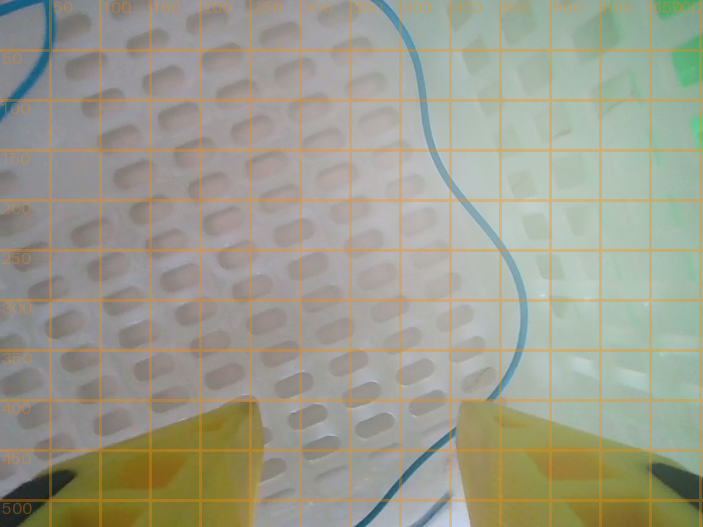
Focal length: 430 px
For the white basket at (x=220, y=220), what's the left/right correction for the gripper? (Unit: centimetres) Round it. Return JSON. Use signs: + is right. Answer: {"right_cm": -4}
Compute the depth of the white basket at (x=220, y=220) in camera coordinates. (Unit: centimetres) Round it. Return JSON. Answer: {"estimate_cm": 11}
